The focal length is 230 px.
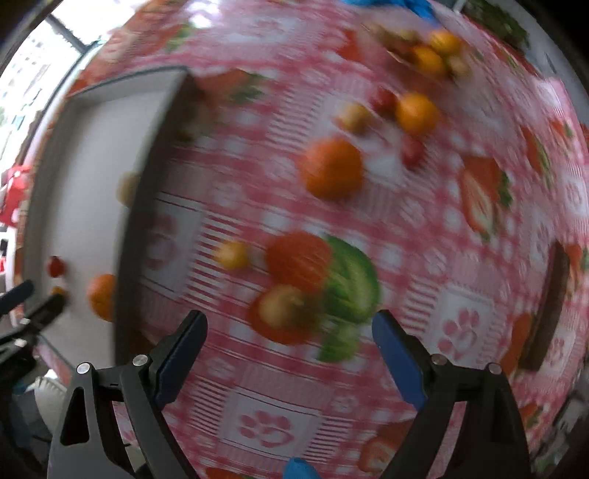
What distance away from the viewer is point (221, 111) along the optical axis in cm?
15.6

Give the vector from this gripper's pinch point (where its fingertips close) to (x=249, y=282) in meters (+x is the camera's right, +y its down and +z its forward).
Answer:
(-0.029, -0.015, 0.023)

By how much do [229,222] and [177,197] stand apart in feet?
0.161

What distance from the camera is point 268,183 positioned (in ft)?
0.501

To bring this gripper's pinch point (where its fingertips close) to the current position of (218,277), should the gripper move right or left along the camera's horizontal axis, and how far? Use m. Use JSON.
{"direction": "left", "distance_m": 0.051}

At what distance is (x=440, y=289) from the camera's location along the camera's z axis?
0.142 metres

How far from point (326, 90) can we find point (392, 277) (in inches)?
6.18

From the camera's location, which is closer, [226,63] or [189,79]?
[189,79]

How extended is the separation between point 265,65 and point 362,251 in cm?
18.4

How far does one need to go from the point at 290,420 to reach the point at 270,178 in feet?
0.622

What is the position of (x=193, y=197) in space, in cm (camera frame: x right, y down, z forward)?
(-7.2, -4.1, 15.6)

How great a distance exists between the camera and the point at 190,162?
15.7cm

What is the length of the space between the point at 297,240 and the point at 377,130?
0.350ft

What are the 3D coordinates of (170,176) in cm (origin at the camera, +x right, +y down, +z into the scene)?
(-9.5, -6.0, 15.7)

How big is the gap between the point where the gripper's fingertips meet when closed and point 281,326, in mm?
26

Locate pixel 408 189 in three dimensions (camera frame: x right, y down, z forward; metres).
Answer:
(0.087, -0.046, 0.146)

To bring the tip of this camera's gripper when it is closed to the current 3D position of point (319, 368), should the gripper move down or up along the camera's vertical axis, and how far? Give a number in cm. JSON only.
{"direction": "down", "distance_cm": 4.8}

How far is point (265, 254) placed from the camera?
15.2 cm

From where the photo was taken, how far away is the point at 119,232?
15.7 cm

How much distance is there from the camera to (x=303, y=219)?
0.151 m

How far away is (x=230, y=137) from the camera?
155 mm

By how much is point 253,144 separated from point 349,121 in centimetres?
7.4

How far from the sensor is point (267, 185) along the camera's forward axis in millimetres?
153
